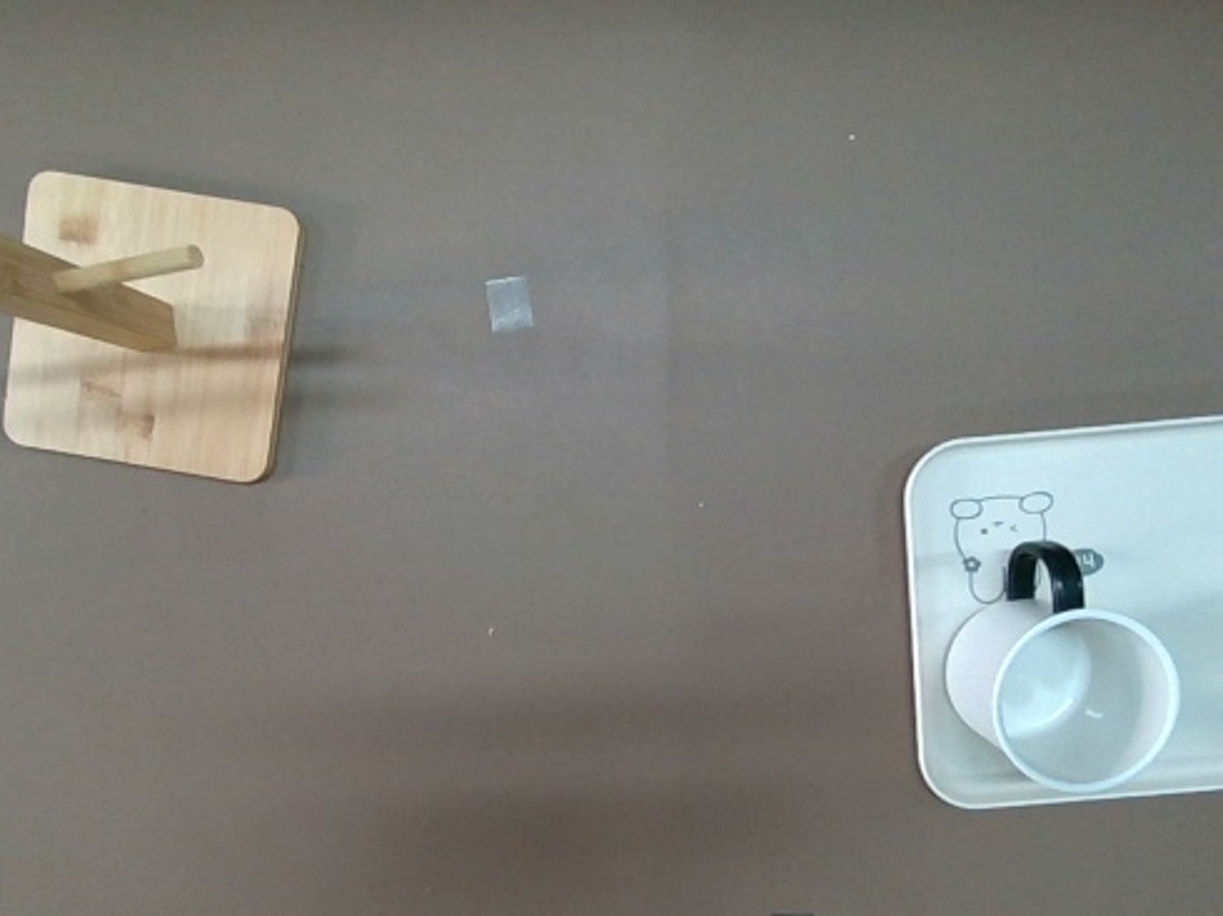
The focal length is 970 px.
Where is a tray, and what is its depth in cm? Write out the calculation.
Pixel: (1189, 517)
Edges: (1118, 427), (1146, 795)
Span in the image = sqrt((1146 - 1118)^2 + (795 - 427)^2) = 369 px
Physical span: about 22.1 cm
Distance = focal length * physical span / span in the image = 970 * 22.1 / 369 = 58.1 cm
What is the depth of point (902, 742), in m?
0.58
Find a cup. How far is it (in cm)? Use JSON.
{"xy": [1069, 685], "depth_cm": 57.4}
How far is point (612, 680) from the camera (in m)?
0.58
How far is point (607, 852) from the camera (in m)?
0.59
